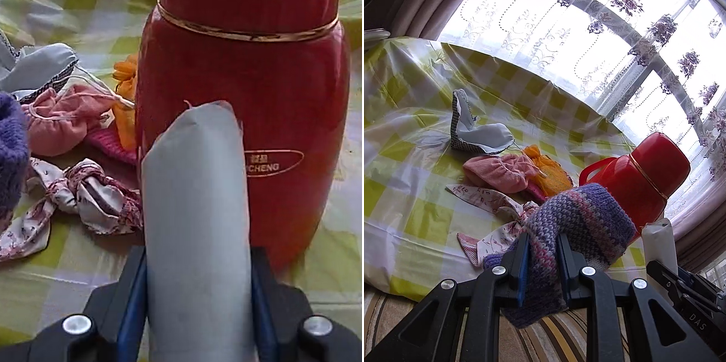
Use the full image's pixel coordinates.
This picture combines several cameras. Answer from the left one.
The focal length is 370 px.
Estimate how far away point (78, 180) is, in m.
0.287
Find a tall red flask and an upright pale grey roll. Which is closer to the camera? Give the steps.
Tall red flask: at (242, 56), depth ≈ 15.1 cm
Upright pale grey roll: at (194, 205), depth ≈ 10.6 cm
Depths: 10.6 < 15.1
Answer: upright pale grey roll
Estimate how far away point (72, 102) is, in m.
0.329
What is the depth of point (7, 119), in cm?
15.2
